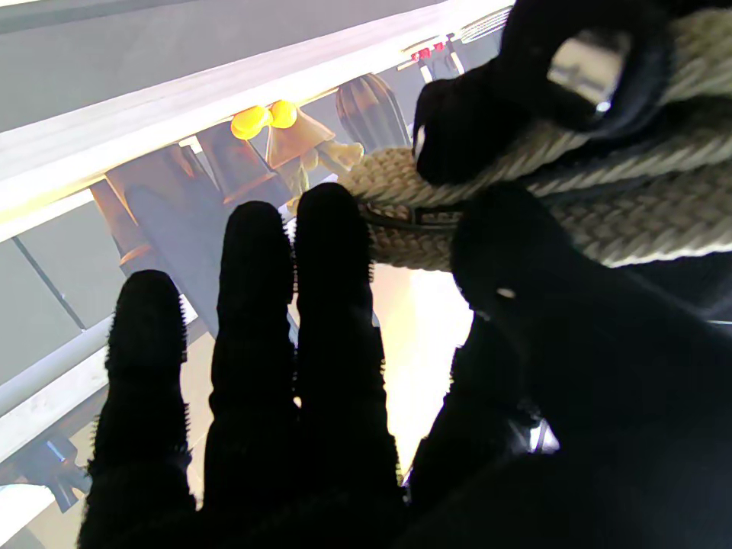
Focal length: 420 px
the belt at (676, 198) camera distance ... 9.4 centimeters.
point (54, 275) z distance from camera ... 29.5 centimeters.
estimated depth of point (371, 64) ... 59.9 centimeters.
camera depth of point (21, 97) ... 29.2 centimeters.
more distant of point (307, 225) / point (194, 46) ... Point (194, 46).
